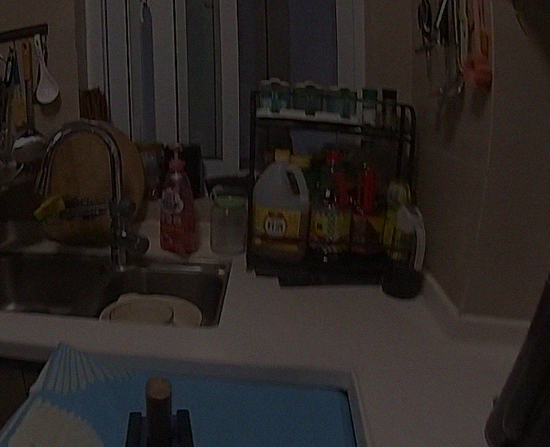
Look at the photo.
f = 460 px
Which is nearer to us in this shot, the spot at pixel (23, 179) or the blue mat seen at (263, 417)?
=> The blue mat seen at (263, 417) is in front.
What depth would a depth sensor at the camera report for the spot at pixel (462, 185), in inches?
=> Maybe 33.2 inches.
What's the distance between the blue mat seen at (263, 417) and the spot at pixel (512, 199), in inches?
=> 22.5 inches or so.
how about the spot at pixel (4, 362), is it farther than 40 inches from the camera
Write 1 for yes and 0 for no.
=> 0
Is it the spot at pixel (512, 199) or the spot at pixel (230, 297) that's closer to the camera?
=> Should be the spot at pixel (512, 199).
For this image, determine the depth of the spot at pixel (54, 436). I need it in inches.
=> The depth is 20.8 inches.
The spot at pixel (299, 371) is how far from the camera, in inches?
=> It's about 27.8 inches away.
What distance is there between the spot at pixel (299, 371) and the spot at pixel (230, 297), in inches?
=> Around 10.9 inches.
